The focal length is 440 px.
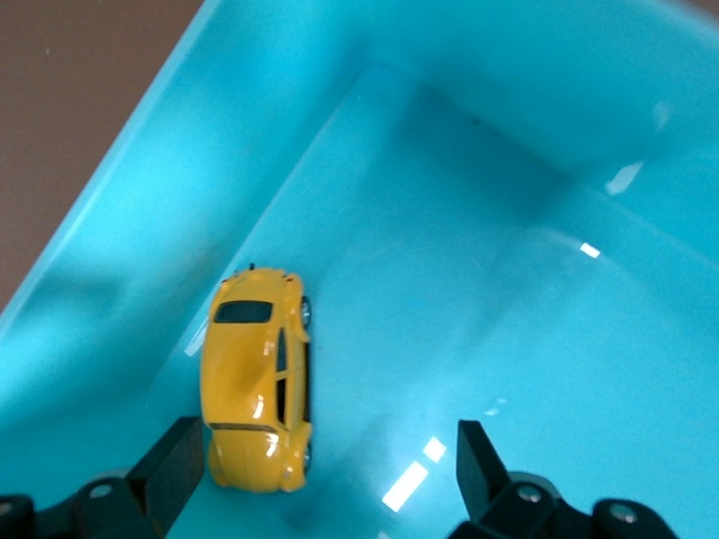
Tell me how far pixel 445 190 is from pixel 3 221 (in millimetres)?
248

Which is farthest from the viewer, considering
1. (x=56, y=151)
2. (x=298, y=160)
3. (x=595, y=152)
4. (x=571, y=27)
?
(x=56, y=151)

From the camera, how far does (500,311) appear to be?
20.5 centimetres

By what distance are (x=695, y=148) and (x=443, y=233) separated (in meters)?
0.101

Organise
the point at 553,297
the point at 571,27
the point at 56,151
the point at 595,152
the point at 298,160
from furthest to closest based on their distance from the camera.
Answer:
the point at 56,151, the point at 298,160, the point at 553,297, the point at 595,152, the point at 571,27

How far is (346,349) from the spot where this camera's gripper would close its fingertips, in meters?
0.058

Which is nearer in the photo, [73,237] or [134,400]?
[73,237]

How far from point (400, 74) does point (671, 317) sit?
169 mm

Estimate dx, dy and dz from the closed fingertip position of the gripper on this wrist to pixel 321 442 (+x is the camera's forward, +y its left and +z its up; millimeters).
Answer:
(54, 9, -27)

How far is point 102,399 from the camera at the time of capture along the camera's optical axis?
0.679ft

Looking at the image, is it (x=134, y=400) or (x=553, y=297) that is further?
(x=134, y=400)

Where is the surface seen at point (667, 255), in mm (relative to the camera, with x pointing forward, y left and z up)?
(192, -137, 7)

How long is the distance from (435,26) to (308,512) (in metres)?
0.230

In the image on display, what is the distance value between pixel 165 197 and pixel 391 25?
0.121 meters

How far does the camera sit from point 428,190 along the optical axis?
0.691 feet

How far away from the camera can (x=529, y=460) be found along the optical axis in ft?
0.659

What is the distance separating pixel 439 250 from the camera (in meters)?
0.210

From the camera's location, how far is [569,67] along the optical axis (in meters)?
0.144

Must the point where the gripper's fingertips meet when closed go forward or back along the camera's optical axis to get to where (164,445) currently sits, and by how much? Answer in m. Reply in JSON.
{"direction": "back", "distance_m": 0.036}

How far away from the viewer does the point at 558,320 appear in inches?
7.88

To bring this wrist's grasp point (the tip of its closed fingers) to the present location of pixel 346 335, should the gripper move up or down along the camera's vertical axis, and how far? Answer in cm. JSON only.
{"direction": "up", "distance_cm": 2.8}

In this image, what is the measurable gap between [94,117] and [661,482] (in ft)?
1.112

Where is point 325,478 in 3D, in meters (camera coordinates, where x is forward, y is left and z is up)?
(0.217, 0.018, -0.104)

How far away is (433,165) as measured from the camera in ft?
0.690

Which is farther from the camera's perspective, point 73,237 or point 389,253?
point 389,253

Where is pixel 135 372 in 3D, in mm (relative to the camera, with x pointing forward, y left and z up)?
(220, 115, -51)

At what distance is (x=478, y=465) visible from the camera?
11.9 cm
